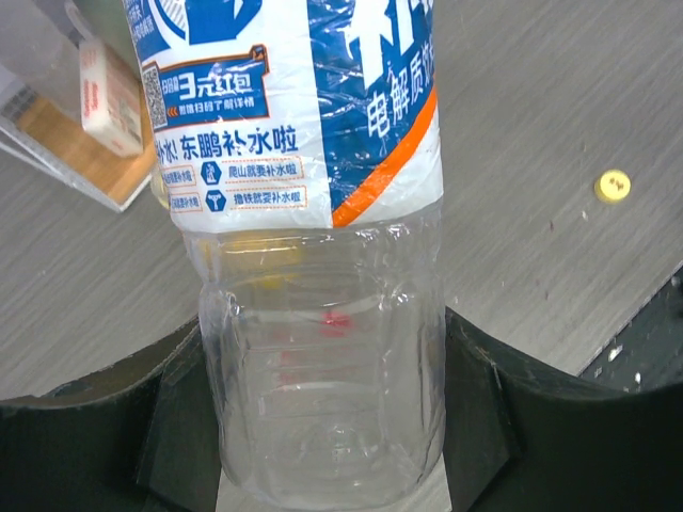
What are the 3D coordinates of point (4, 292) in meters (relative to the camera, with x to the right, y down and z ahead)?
(-0.387, 0.039, 0.474)

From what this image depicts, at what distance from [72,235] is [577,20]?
2.071ft

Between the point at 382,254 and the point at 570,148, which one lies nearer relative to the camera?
the point at 382,254

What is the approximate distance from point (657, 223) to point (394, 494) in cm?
44.3

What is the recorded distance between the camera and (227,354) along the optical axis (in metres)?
0.10

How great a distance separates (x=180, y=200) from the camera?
0.267 ft

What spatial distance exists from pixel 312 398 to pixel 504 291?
0.36 meters

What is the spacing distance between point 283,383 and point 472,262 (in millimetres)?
362

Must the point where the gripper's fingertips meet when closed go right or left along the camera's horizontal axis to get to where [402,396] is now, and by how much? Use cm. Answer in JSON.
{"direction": "right", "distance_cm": 1.7}

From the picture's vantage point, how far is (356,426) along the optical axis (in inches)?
3.82

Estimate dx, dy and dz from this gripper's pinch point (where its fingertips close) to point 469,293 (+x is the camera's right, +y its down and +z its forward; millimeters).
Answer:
(130, 17, 270)

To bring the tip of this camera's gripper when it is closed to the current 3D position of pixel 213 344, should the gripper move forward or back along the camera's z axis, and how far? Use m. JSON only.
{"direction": "back", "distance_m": 0.050}

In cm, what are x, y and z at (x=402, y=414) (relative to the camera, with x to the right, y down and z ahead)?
(1.4, 3.7, 9.8)

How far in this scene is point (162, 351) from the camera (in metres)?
0.10

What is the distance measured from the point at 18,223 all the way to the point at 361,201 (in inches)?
22.38

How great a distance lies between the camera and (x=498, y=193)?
1.438 feet

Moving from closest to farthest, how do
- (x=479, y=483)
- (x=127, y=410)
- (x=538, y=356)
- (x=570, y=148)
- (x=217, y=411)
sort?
(x=127, y=410)
(x=479, y=483)
(x=217, y=411)
(x=538, y=356)
(x=570, y=148)

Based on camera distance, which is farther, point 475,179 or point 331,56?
point 475,179

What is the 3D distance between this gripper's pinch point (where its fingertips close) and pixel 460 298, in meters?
0.30

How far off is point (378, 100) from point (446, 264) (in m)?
0.37

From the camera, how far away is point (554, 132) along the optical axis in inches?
17.58

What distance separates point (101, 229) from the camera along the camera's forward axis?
479mm

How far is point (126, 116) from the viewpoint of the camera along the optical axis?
454mm

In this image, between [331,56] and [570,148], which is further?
[570,148]

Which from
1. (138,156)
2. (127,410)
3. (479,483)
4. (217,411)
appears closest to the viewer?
(127,410)

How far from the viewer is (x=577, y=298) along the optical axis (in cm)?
40.7

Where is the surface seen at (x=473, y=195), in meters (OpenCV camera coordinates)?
(0.138, -0.066, 0.441)
